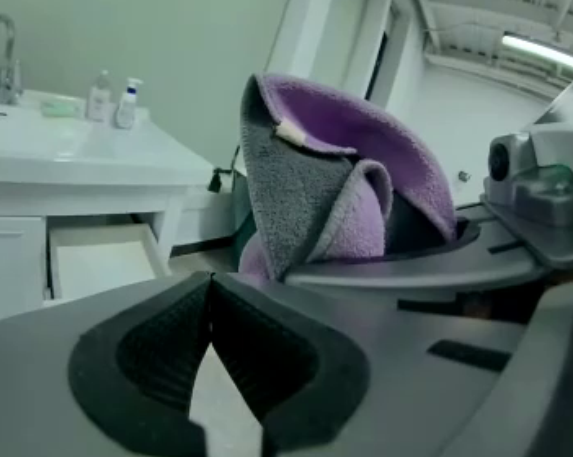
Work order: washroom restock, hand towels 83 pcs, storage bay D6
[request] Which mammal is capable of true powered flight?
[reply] The bat is the mammal capable of true powered flight.
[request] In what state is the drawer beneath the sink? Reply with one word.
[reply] Open
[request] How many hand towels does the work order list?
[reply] 83 pcs
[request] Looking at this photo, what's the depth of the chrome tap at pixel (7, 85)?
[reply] Approx. 30 centimeters
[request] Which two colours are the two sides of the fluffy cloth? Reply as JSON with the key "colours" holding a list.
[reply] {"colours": ["purple", "grey"]}
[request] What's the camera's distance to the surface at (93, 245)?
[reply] Approx. 50 centimeters
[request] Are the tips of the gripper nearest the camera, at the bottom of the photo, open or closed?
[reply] Closed, with tips together
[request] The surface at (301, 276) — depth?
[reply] Approx. 12 centimeters
